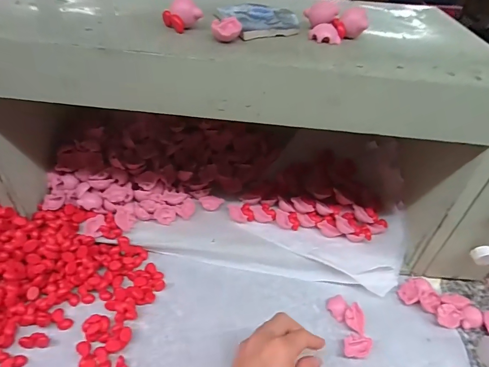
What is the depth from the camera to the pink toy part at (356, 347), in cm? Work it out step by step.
Opposite edges: (343, 344), (372, 344)
Real size across the line of sight: about 3.5 cm
Size in pixels = 372 - 343 = 29 px
Focal length: about 330 px
Distance = focal length * real size / size in pixels = 330 * 3.5 / 29 = 39.8 cm
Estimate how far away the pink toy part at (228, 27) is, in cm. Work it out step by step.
Opposite edges: (211, 29), (242, 29)
Real size across the line of sight: about 3.0 cm
Size in pixels = 242 - 211 = 31 px
Distance = focal length * real size / size in pixels = 330 * 3.0 / 31 = 31.9 cm
